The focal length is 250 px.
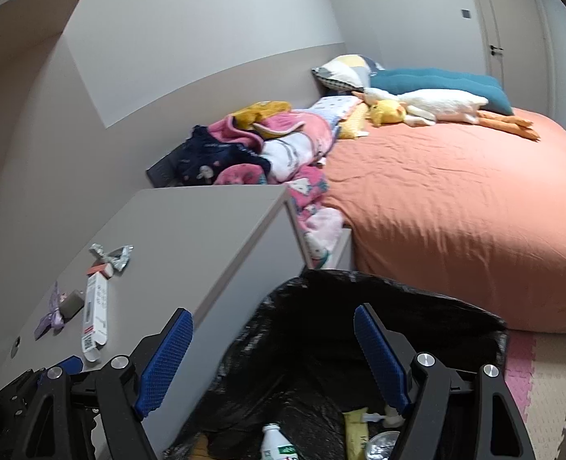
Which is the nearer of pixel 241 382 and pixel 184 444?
pixel 184 444

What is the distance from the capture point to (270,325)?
35.6 centimetres

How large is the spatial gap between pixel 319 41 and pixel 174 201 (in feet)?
6.136

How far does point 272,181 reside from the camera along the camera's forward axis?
72.4cm

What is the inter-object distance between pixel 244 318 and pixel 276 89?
1.206 meters

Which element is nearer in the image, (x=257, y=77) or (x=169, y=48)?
(x=169, y=48)

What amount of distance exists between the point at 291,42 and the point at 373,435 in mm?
1792

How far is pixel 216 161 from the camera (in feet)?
2.134

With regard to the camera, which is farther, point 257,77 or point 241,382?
point 257,77

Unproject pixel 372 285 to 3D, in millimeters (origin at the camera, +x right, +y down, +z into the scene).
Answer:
(122, 73, 321)

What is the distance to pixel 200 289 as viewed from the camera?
0.285 metres

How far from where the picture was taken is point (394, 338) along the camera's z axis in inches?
3.31

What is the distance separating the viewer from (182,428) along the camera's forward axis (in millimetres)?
235

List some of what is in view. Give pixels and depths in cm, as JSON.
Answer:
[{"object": "black-lined bin", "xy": [395, 309], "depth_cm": 31.0}]

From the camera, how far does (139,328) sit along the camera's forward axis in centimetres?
26.1

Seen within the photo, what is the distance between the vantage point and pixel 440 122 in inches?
42.84

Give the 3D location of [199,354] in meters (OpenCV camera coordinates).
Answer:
(-0.102, 0.152, 0.270)

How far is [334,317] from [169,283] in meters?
0.255
